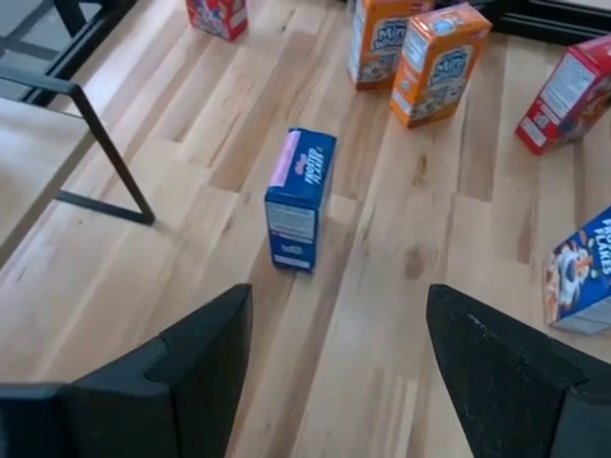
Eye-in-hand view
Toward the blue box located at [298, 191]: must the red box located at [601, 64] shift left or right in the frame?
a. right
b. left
b. left
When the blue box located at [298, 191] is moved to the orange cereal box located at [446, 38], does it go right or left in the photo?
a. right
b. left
a. right
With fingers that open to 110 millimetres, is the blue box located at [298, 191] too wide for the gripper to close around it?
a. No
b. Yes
a. No
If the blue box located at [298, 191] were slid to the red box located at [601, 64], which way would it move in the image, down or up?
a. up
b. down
a. up
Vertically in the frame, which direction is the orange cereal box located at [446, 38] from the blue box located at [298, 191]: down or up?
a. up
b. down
a. up
